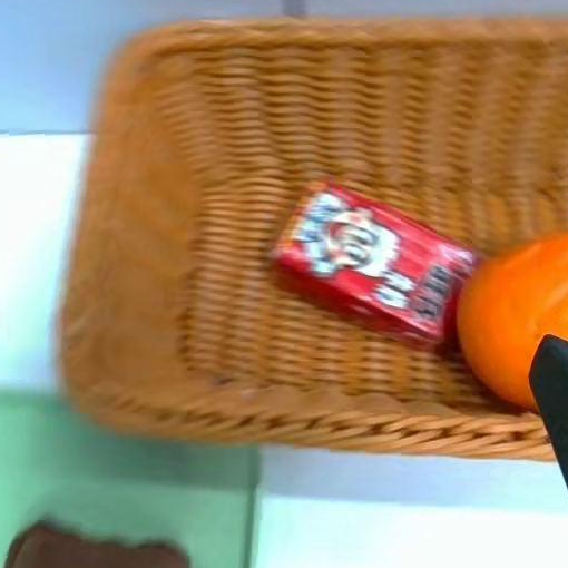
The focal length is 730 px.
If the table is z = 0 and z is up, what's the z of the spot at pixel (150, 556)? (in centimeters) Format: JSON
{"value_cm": 4.6}

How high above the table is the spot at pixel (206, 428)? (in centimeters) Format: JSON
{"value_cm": 8.8}

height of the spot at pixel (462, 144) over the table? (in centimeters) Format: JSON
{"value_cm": 3.7}

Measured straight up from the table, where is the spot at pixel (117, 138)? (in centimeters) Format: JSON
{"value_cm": 8.6}

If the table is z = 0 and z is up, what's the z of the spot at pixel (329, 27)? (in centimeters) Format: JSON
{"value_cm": 9.2}

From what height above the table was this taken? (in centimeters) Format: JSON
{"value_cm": 35.9}

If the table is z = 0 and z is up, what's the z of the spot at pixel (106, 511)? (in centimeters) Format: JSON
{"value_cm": 0.0}

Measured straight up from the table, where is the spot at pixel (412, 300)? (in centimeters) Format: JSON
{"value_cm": 4.2}

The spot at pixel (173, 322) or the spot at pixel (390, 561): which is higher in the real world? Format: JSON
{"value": "spot at pixel (173, 322)"}

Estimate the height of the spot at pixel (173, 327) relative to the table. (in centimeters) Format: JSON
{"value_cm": 2.1}

